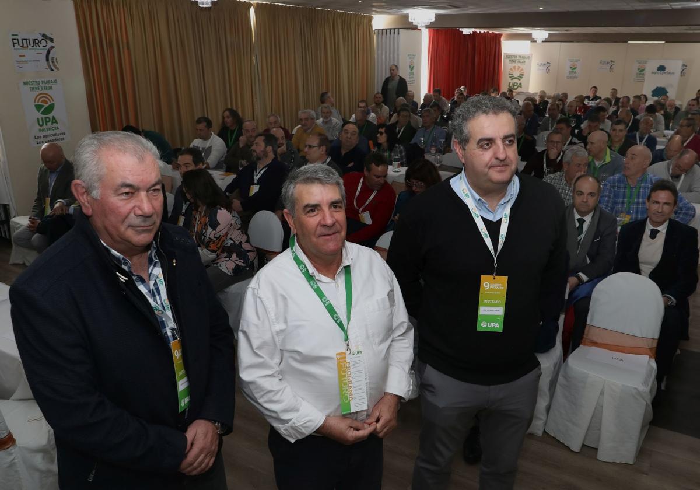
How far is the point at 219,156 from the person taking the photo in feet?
22.8

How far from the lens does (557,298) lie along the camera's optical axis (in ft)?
6.10

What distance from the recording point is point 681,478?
2.55 meters

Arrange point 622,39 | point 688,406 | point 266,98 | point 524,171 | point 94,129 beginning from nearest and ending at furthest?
point 688,406 < point 524,171 < point 94,129 < point 266,98 < point 622,39

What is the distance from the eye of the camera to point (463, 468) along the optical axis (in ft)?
8.54

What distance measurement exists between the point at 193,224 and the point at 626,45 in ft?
62.6

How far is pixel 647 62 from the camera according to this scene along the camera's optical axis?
17.3m

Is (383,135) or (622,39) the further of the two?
(622,39)

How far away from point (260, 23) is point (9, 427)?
30.9ft

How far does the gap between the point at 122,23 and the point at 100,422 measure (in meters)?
7.90

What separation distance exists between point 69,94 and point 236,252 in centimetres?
489

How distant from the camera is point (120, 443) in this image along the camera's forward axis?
3.98 feet

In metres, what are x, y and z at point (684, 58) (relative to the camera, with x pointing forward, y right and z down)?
(16.39, 10.82, -6.03)

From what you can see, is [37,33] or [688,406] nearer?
[688,406]

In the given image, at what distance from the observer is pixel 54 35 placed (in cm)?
648

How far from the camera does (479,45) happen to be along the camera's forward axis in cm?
1891

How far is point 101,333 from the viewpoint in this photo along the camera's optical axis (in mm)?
1196

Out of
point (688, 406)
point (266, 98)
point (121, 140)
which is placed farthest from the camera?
point (266, 98)

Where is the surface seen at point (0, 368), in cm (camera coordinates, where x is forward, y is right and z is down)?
(247, -170, 60)

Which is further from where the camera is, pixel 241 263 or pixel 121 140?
pixel 241 263

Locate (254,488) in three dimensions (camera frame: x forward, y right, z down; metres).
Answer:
(2.49, -0.47, 1.20)

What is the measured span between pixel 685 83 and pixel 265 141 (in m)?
17.1

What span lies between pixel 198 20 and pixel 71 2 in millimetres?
2408
